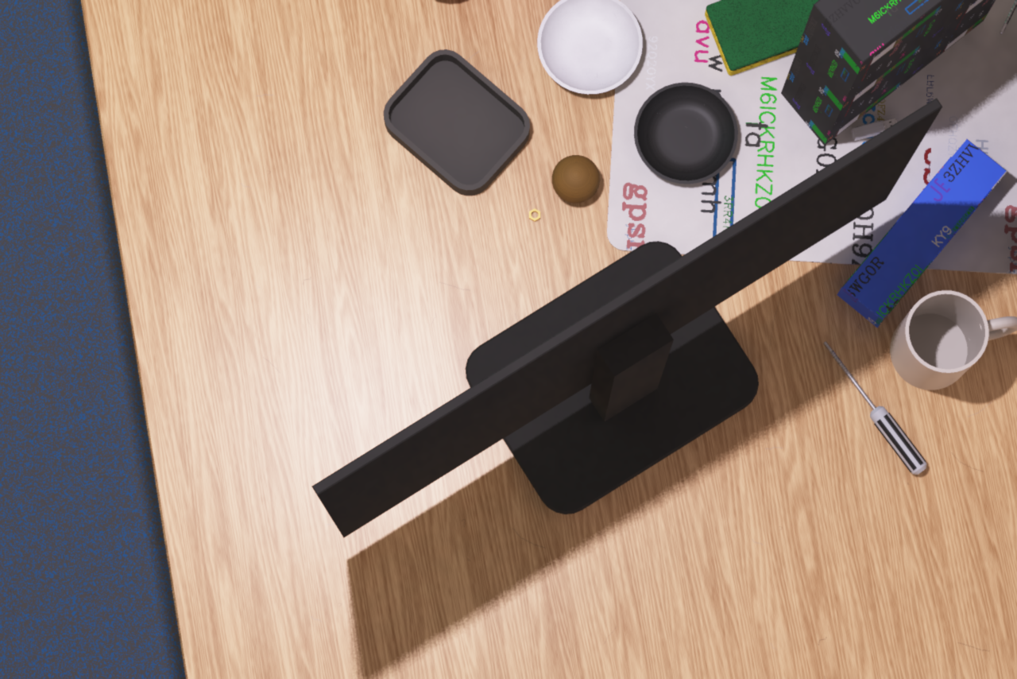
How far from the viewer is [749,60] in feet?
8.526

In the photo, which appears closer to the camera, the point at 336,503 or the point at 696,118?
the point at 336,503

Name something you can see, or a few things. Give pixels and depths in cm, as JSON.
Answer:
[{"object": "bowl", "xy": [686, 133], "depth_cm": 260.9}, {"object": "mug", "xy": [943, 339], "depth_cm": 258.2}]

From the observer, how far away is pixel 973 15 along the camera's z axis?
2.547 metres

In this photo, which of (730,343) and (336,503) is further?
(730,343)

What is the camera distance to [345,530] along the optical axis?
2.433 metres

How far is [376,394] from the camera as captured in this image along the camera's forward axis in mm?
2579

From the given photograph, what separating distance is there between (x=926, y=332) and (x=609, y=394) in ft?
1.117

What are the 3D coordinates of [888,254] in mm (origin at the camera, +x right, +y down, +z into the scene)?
(331, -74, 2555)

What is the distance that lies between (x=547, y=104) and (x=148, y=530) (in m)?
0.916

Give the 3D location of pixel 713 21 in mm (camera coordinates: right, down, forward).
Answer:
(182, -283, 2605)

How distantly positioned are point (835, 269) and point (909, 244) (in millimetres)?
75

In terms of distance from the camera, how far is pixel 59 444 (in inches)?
130.65

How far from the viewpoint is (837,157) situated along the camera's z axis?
261.0 cm

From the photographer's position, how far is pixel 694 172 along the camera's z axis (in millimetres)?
2599

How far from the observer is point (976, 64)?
8.605ft

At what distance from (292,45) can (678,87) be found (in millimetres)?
348
